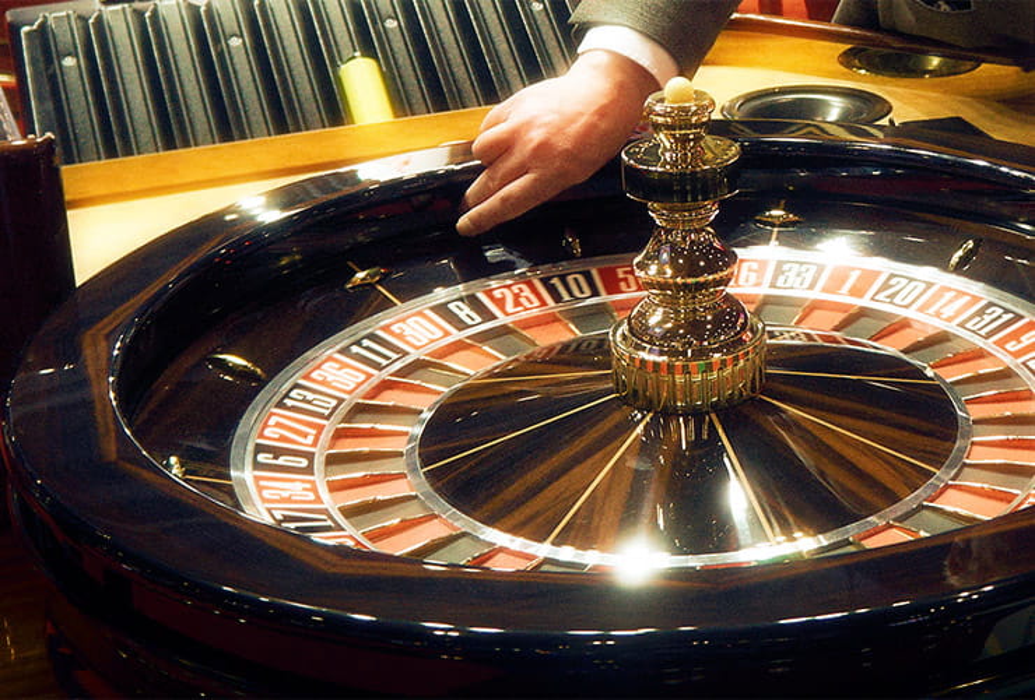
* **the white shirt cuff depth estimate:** 1.42 meters.
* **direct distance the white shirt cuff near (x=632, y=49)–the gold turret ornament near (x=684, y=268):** 0.32 meters.
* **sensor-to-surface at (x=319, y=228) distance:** 1.33 meters.
